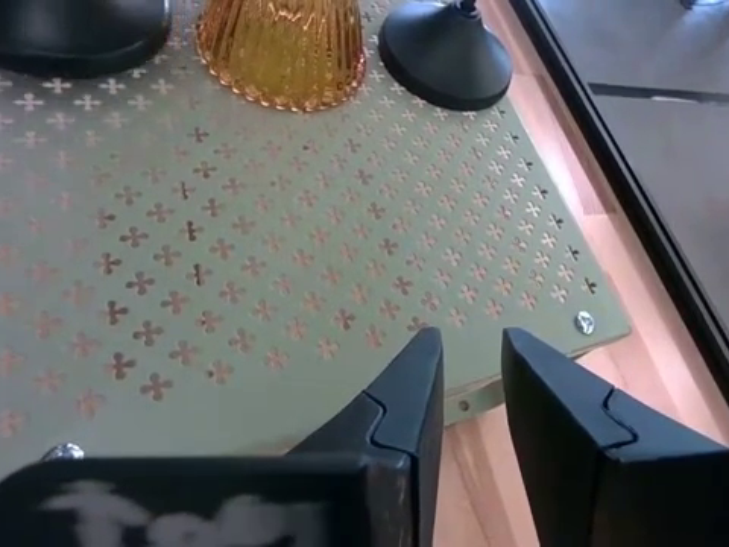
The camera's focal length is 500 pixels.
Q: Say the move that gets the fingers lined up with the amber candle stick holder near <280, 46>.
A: It needs 69 millimetres to the left and 70 millimetres up.
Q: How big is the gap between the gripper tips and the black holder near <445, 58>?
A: Looks like 164 millimetres.
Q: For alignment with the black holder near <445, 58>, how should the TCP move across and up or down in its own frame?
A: The alignment correction needed for the black holder near <445, 58> in the gripper's own frame is 6 millimetres to the left and 68 millimetres up.
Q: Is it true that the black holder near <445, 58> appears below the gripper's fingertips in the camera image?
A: No.
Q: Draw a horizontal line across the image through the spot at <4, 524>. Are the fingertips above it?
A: Yes.
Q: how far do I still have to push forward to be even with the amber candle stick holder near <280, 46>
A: I'd say 106 millimetres.
